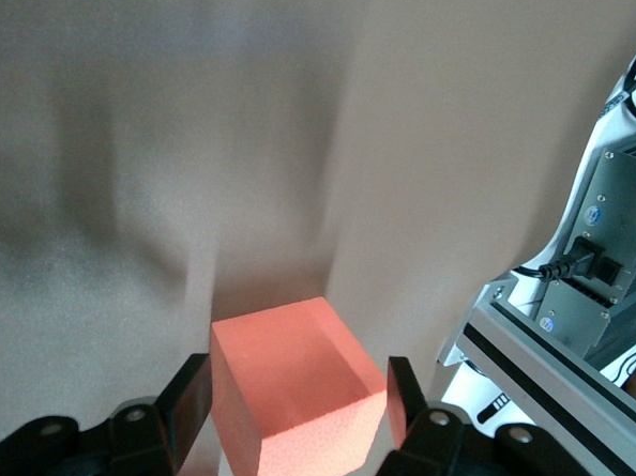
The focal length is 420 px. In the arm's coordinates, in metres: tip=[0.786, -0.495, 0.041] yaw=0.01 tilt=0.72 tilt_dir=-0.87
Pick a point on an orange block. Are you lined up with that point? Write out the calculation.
Orange block: pixel (299, 390)
Where the gripper would land if lowered straight down: (299, 385)
Gap right in the picture ≈ -0.002 m
Gap up in the picture ≈ 0.002 m
Picture right, in the arm's axes = (cos(yaw), sin(yaw)) = (cos(0.01), sin(0.01)) = (1.000, 0.010)
Picture up, in the arm's axes = (-sin(yaw), cos(yaw)) = (-0.010, 1.000)
Move = gap right × picture right + gap up × picture up = -0.002 × (1.000, 0.010) + 0.002 × (-0.010, 1.000) = (-0.002, 0.002) m
New position = tip + move = (0.786, -0.495) + (-0.002, 0.002) = (0.784, -0.493) m
Distance to move = √((-0.002)² + 0.002²) = 0.003 m
Lined up (within 0.02 m)? 0.003 < 0.02, so yes
